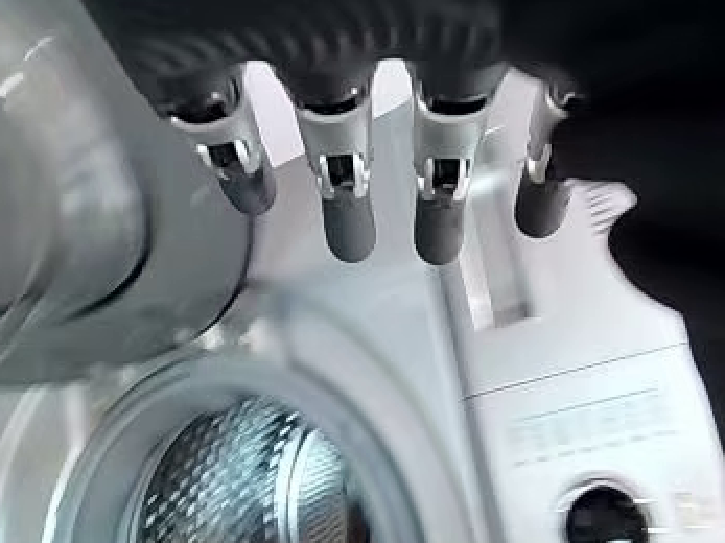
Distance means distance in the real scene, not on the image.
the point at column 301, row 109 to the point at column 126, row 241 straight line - 24.5 centimeters
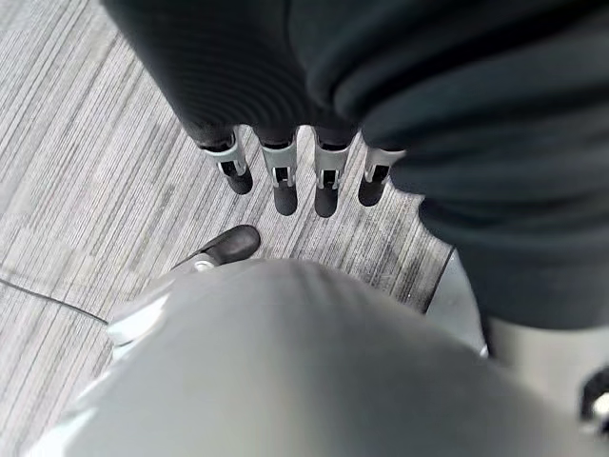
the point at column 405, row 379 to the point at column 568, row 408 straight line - 5.4 centimeters
